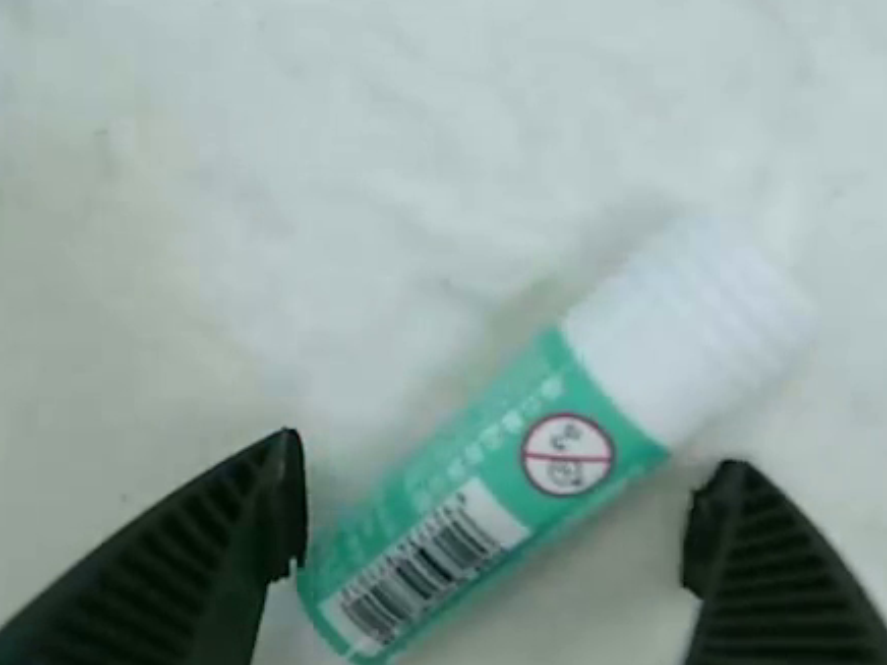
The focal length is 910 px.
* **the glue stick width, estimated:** 0.02 m.
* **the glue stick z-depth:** 0.12 m.
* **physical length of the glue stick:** 0.09 m.
